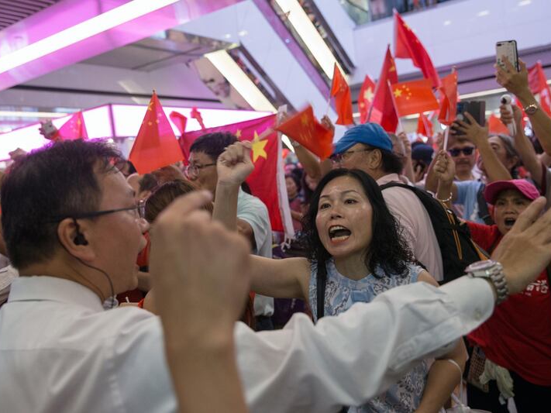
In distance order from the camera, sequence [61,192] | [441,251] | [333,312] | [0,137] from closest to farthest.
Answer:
1. [61,192]
2. [333,312]
3. [441,251]
4. [0,137]

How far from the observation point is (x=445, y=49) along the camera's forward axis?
36.5ft

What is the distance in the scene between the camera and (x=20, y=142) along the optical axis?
27.6ft

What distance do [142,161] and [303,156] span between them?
1.17 m

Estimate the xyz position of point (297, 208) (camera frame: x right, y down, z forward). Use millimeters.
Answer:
(249, 17, 5863)

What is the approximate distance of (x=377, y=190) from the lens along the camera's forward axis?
194cm

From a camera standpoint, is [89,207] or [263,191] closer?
[89,207]

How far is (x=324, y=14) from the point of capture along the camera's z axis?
37.3 feet

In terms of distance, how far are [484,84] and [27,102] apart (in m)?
8.86

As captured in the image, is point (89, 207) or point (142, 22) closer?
point (89, 207)

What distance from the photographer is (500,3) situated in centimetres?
1045

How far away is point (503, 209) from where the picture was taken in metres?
2.66

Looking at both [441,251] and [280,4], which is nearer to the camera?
[441,251]

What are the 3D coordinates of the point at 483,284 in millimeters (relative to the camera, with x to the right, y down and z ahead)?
(396, 149, 1005)

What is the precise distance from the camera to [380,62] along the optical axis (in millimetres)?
12084

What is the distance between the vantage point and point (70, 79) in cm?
1006

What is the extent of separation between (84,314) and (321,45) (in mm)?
10928

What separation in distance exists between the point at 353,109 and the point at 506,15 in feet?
13.0

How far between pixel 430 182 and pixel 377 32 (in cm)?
930

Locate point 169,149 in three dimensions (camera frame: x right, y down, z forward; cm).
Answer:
(-71, -38, 356)

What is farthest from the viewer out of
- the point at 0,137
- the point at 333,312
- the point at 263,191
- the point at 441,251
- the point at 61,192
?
the point at 0,137

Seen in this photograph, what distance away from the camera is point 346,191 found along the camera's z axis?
1894 mm

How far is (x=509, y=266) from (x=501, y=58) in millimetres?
1816
